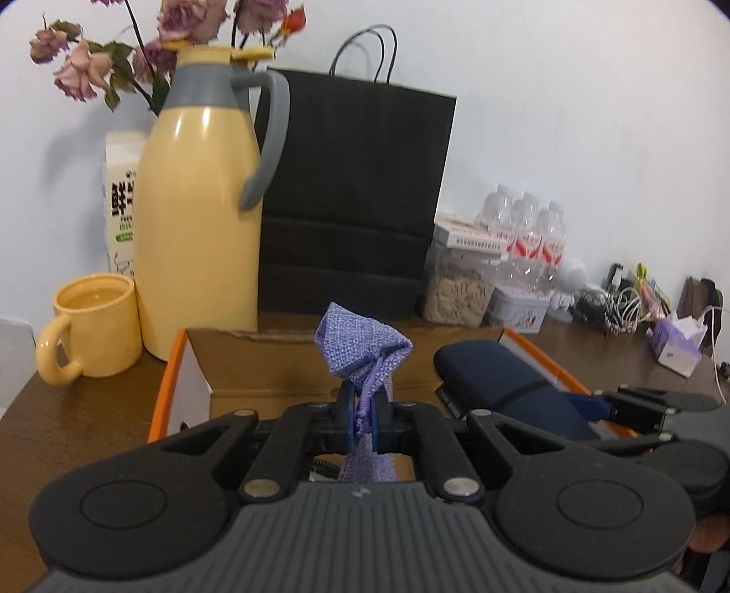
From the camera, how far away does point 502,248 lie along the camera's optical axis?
17.18 inches

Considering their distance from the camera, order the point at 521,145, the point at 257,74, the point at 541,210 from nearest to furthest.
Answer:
the point at 257,74, the point at 521,145, the point at 541,210

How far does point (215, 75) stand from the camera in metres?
0.232

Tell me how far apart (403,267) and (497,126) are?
0.322 m

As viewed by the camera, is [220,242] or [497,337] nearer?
[220,242]

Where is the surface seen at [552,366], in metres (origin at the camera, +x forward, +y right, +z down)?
(0.289, 0.183, 0.060)

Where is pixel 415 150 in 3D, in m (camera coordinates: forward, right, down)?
(0.402, 0.067, -0.197)

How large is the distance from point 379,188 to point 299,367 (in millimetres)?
254

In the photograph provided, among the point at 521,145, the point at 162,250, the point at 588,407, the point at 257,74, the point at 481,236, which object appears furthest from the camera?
the point at 521,145

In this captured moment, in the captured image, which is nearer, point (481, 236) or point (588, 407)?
point (588, 407)

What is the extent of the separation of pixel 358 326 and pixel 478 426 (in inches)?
2.99

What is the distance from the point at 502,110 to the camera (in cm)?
49.5

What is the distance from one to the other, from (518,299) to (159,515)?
1.765 ft

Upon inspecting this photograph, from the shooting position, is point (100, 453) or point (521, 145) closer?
point (100, 453)

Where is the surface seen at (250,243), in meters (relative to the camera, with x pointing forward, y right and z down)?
(0.313, -0.108, -0.059)

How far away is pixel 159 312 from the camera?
0.945ft

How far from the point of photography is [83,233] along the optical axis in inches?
18.04

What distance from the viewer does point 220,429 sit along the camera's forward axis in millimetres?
84

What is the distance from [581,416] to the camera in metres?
0.176

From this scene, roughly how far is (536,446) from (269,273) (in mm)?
408

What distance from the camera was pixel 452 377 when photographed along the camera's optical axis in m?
0.213

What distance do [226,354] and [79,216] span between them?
48.3cm

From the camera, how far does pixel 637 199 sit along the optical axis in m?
0.609
